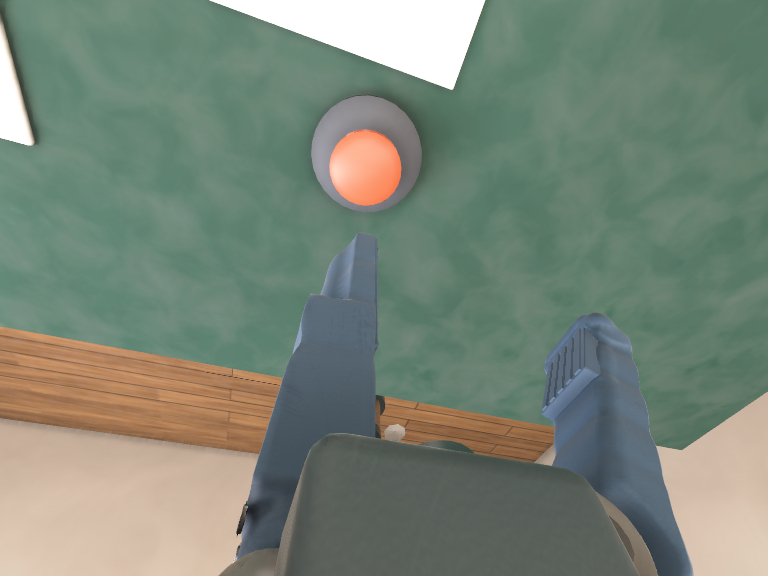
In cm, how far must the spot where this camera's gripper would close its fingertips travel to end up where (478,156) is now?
18.5

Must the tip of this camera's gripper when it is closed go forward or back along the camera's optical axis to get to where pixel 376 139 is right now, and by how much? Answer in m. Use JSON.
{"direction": "forward", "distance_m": 0.071}

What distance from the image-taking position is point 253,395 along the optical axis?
1.58 meters

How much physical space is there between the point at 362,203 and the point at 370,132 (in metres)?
0.05

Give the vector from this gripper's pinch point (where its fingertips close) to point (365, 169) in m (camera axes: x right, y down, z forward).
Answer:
(-0.007, -0.075, 0.080)

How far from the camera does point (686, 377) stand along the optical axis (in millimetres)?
441

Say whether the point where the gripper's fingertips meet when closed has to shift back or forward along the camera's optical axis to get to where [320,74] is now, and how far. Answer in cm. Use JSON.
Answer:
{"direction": "forward", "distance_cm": 9.2}

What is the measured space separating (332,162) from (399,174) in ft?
0.16

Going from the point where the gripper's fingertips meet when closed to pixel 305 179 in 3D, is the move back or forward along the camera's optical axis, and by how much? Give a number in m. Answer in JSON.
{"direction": "forward", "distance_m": 0.135}

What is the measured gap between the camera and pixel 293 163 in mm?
277

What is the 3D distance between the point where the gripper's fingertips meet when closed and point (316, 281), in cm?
20.5

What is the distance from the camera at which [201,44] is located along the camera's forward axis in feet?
0.76

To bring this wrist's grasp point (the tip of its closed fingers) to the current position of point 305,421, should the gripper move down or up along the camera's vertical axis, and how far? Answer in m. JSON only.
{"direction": "down", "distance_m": 0.034}

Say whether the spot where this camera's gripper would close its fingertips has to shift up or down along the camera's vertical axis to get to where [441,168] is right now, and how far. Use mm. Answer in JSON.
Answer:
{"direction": "up", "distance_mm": 94}

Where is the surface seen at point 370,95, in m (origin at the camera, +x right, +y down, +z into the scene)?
(-0.010, -0.144, 0.242)

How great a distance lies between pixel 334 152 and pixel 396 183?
0.05 meters

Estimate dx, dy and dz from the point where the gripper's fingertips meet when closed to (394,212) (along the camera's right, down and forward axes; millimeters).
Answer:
(16, -61, 153)

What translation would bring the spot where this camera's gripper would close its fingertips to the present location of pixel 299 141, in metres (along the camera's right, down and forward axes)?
(-0.063, -0.111, 0.117)

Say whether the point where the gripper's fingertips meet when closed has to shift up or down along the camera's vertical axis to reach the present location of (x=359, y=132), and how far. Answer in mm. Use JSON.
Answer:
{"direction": "up", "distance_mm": 96}

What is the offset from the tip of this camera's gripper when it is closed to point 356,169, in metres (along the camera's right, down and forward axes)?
(-0.013, -0.075, 0.080)
